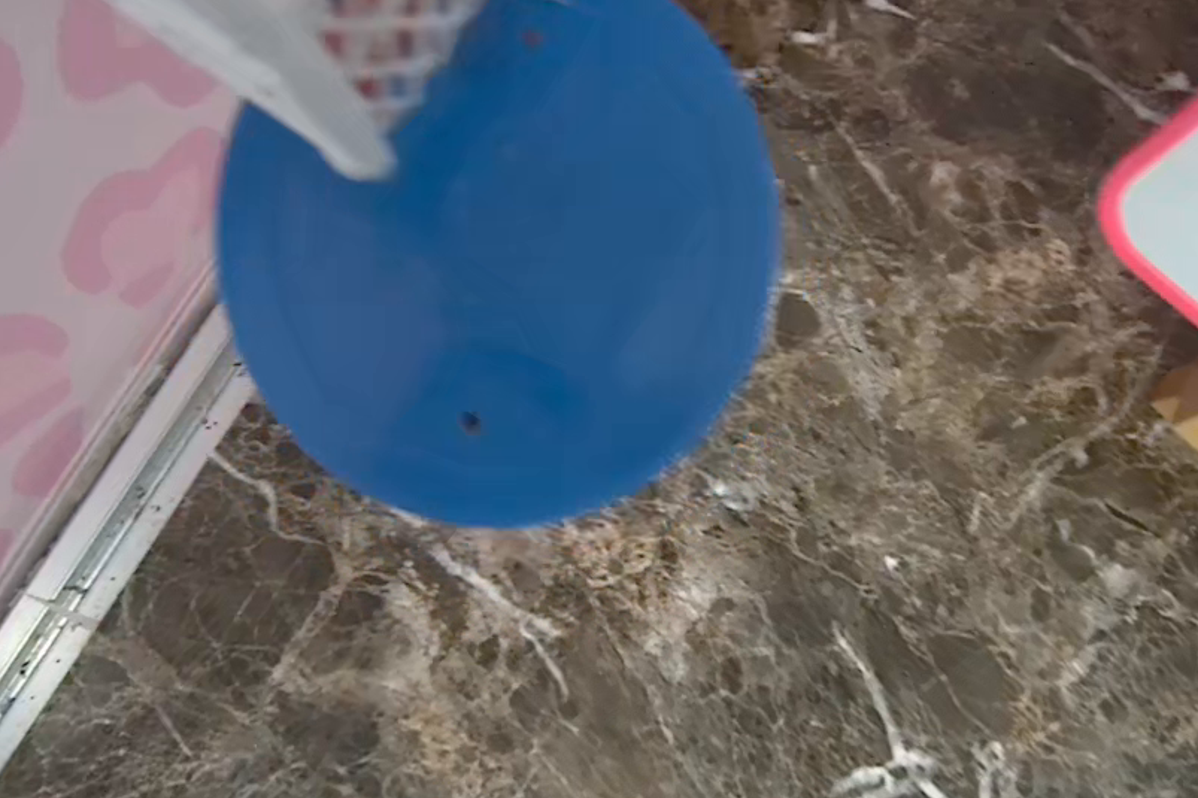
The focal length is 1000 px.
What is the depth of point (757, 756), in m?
0.32
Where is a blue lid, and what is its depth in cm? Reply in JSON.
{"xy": [502, 316], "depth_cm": 11.8}
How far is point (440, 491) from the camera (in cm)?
11.5
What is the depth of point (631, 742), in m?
0.32
